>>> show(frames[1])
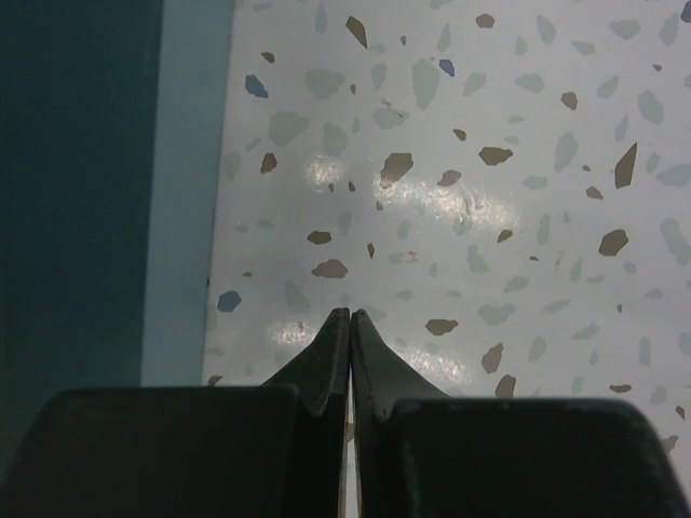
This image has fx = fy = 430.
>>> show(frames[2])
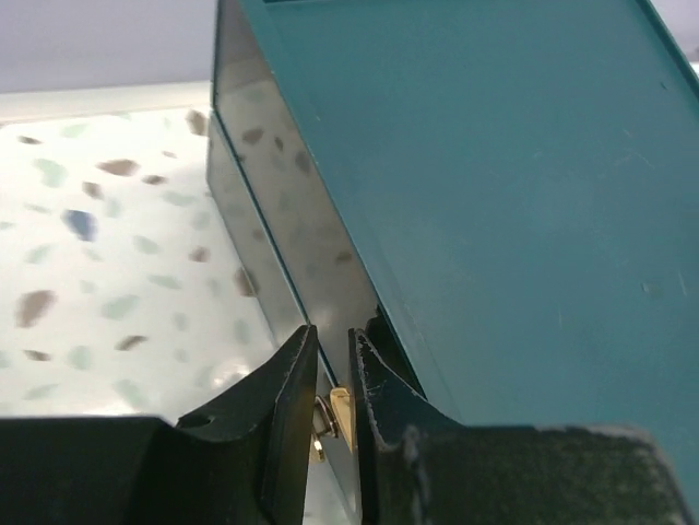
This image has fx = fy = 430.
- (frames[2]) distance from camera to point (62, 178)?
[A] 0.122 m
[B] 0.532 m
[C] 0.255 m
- C
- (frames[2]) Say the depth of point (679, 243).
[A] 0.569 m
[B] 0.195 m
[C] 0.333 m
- B
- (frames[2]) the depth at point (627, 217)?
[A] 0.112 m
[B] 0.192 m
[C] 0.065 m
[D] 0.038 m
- B
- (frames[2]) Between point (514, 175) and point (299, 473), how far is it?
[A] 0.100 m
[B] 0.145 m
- B
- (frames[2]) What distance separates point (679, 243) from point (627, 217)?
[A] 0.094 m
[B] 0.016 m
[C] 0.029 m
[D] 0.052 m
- C
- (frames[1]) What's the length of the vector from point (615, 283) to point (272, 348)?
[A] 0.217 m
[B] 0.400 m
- A
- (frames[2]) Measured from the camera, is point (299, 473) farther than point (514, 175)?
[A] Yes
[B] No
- B
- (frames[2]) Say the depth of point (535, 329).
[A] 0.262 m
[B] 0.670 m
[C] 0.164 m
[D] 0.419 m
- C
